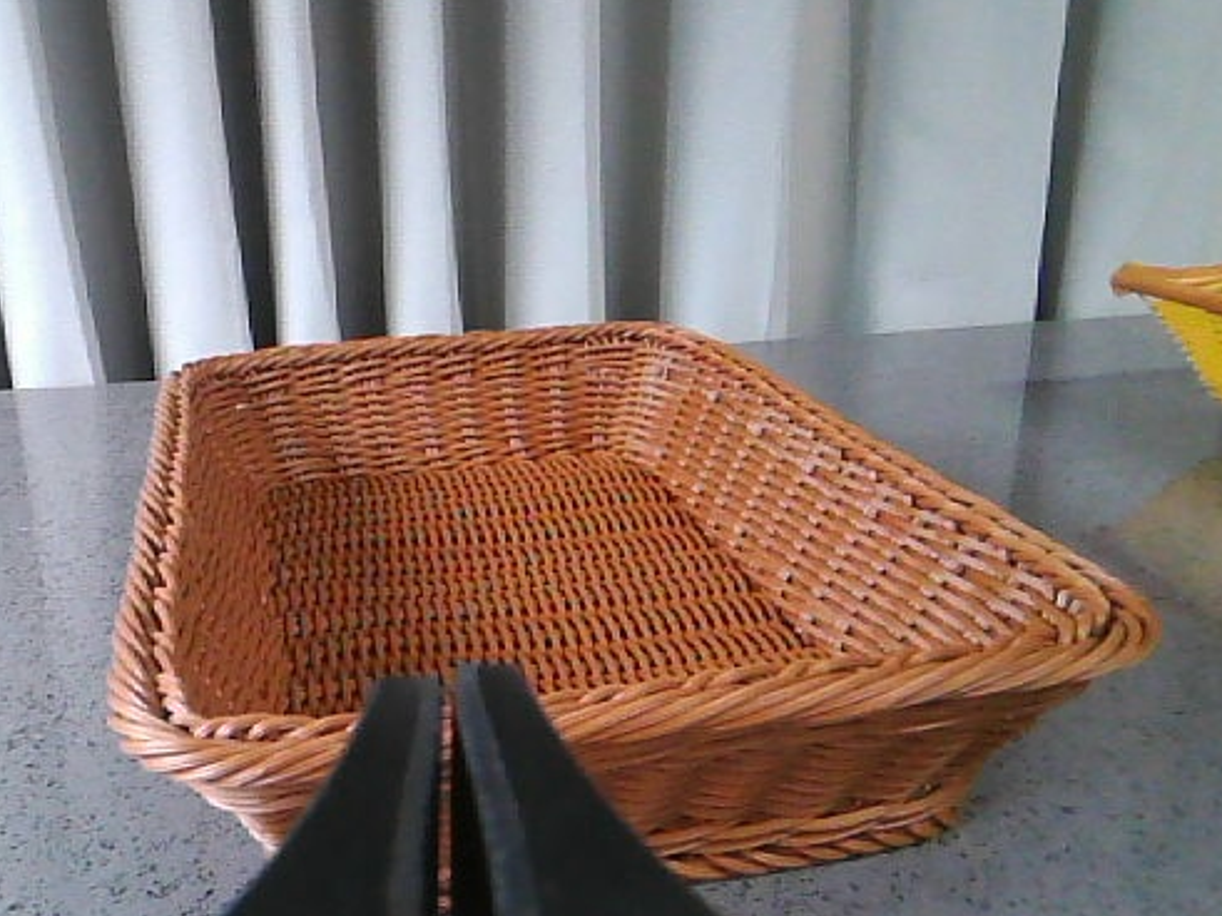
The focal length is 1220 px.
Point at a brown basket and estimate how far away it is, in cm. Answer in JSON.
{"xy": [772, 626], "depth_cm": 39.9}
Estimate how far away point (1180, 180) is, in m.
0.775
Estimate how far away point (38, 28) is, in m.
0.679
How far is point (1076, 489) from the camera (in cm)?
53.7
